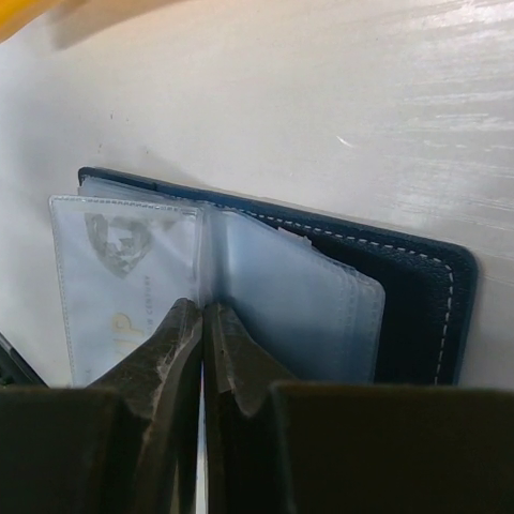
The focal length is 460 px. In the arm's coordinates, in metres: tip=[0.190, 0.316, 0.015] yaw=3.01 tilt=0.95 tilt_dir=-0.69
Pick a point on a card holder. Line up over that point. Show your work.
Card holder: pixel (424, 268)
Where the gripper would land: (225, 302)
Error right in the image ≈ 0.063 m
Error up in the image ≈ 0.038 m
Image right, in the arm's axes = (cos(yaw), sin(yaw)) = (cos(3.01), sin(3.01)) = (-0.991, 0.131)
Image up, in the arm's axes = (-sin(yaw), cos(yaw)) = (-0.131, -0.991)
Move = error right * image right + error up * image up = 0.063 * (-0.991, 0.131) + 0.038 * (-0.131, -0.991) = (-0.067, -0.029) m
New position = tip + move = (0.190, 0.316) + (-0.067, -0.029) = (0.123, 0.287) m
Distance to move = sqrt((-0.067)^2 + (-0.029)^2) = 0.073 m
Already lined up (within 0.02 m)? 0.073 >= 0.02, so no
